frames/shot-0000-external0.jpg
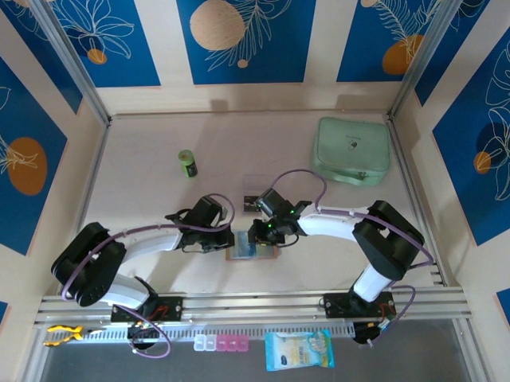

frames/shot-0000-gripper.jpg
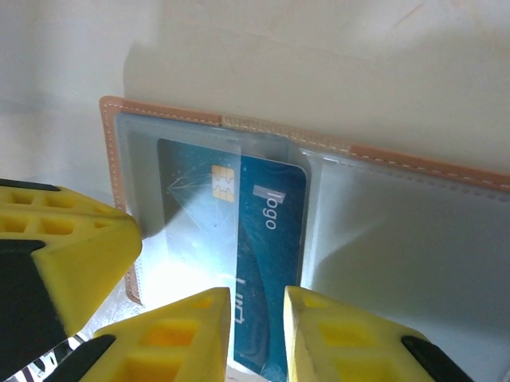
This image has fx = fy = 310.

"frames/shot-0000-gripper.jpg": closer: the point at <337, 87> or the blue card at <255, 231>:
the point at <337, 87>
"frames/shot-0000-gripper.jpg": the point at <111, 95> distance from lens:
12.8 centimeters
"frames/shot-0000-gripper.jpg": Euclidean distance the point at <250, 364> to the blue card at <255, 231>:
5.8 centimeters
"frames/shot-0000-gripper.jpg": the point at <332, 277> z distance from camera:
9.6 centimeters
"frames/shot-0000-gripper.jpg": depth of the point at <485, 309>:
7.5 centimeters
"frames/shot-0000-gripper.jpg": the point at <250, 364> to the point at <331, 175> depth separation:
3.5 centimeters
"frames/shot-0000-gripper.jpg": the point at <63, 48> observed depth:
13.6 centimeters
